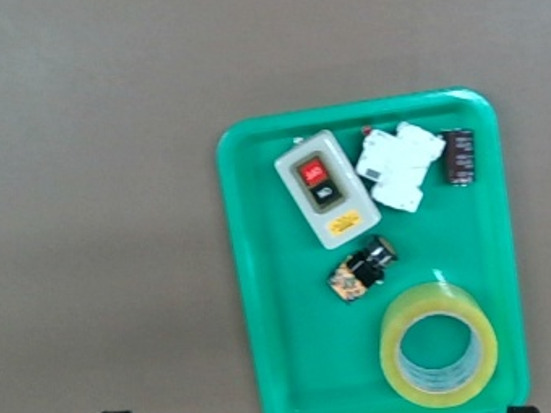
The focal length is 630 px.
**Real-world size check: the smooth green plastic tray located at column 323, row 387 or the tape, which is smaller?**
tape

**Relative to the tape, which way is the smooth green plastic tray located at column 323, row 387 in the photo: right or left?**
left

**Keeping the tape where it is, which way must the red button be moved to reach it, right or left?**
right

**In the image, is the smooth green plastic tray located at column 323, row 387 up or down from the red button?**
down

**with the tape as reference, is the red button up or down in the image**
up

